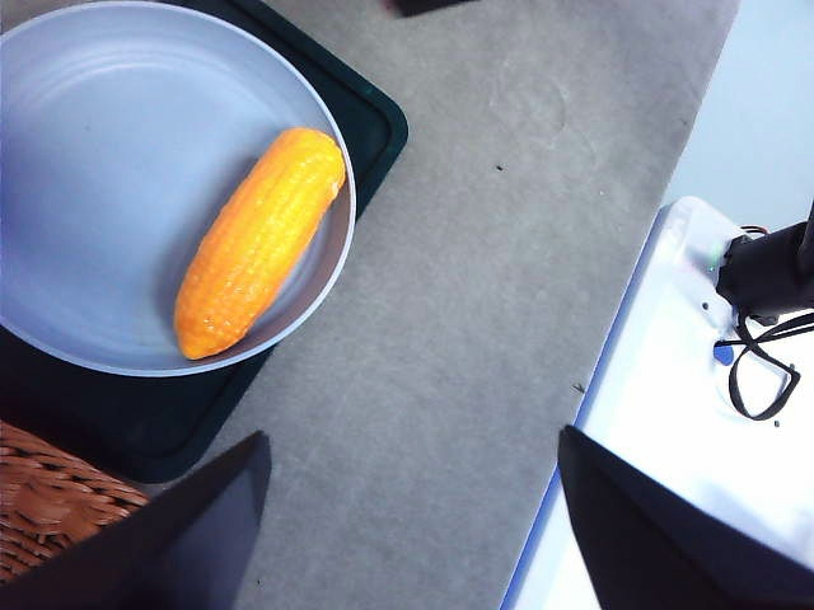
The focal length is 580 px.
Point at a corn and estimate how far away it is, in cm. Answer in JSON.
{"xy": [261, 240], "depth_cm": 29.3}
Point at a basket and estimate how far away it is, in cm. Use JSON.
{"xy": [51, 497], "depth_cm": 24.1}
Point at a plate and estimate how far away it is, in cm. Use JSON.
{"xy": [103, 167], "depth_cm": 31.4}
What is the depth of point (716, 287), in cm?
45.4
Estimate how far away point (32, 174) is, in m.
0.301
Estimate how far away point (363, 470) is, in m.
0.334
